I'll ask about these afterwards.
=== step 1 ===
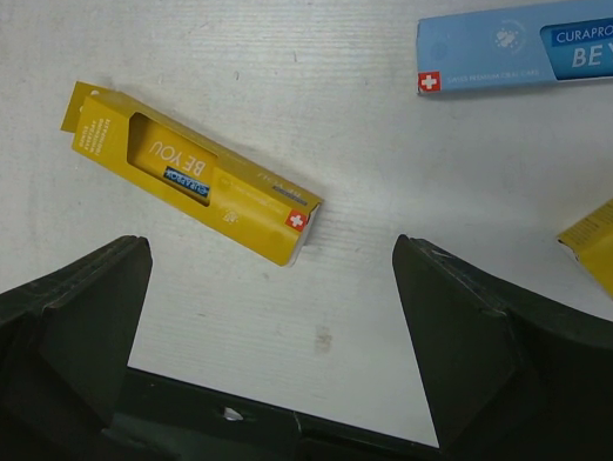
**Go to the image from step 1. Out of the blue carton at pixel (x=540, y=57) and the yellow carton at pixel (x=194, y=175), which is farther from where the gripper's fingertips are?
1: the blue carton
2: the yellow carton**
1

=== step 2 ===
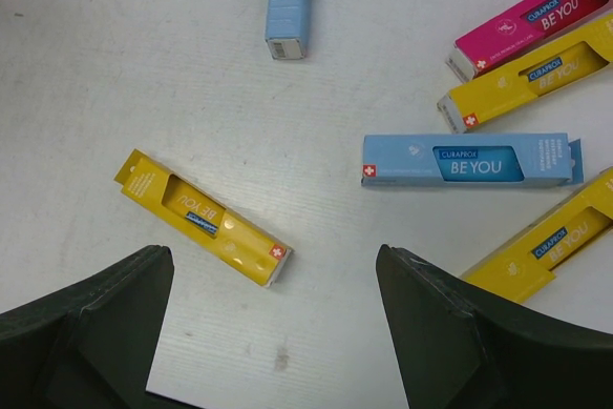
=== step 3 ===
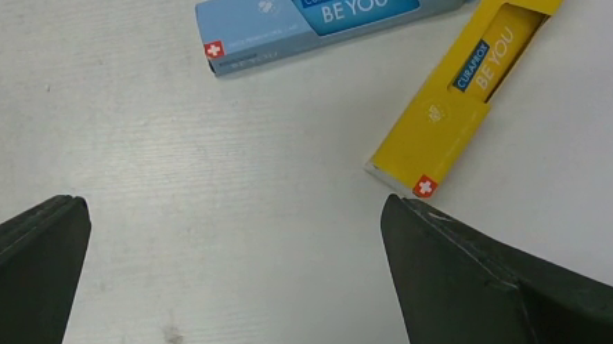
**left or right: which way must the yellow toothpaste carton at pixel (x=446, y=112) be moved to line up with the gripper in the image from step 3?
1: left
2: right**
1

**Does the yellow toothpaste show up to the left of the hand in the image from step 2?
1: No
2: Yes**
1

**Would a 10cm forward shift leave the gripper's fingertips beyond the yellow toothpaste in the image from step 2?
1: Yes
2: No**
1

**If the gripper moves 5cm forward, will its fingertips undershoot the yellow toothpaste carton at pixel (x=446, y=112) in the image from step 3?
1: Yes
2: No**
1

